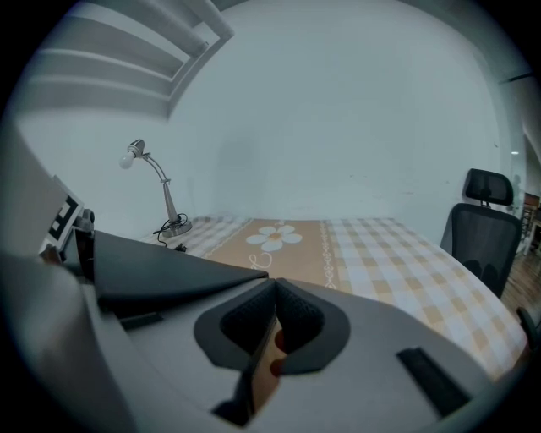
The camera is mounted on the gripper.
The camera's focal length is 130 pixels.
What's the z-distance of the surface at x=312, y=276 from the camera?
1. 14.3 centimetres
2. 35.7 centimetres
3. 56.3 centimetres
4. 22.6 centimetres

4

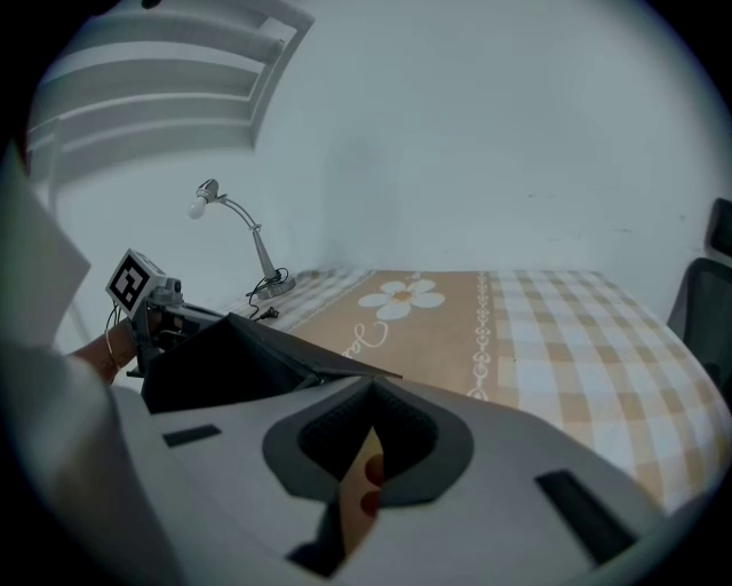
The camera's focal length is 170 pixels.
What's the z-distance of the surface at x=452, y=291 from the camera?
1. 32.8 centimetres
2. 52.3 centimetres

1

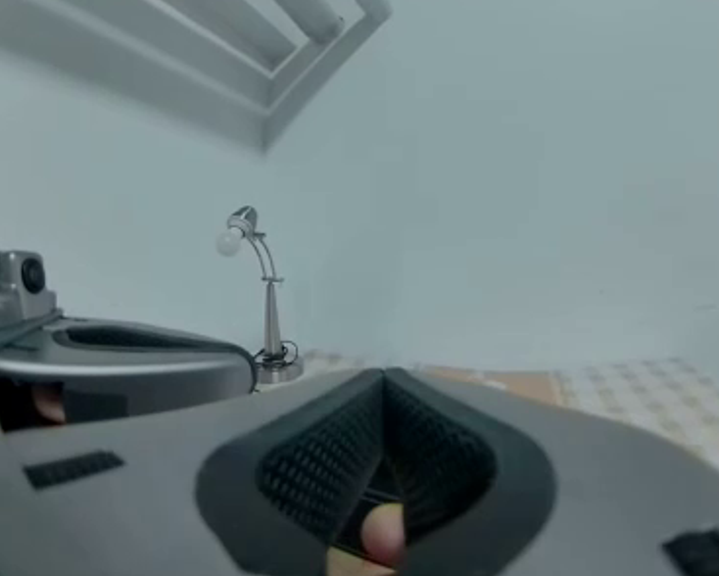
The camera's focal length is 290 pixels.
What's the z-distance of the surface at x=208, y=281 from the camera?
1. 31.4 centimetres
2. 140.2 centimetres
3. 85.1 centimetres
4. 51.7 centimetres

3

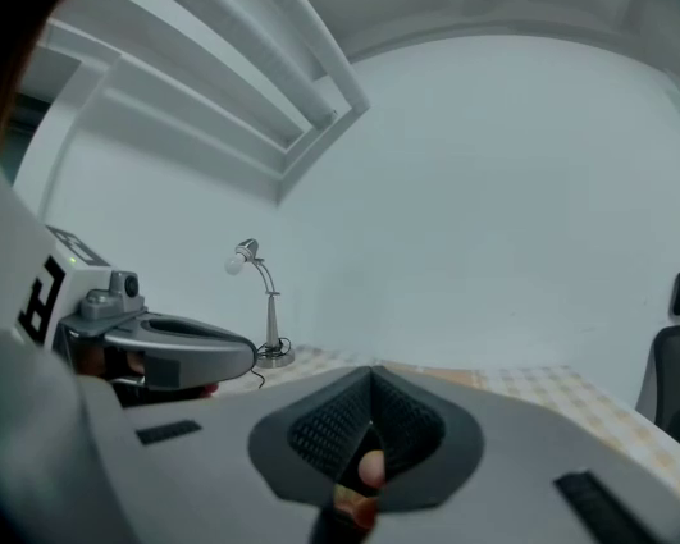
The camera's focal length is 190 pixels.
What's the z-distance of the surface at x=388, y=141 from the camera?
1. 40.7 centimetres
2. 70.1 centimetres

2

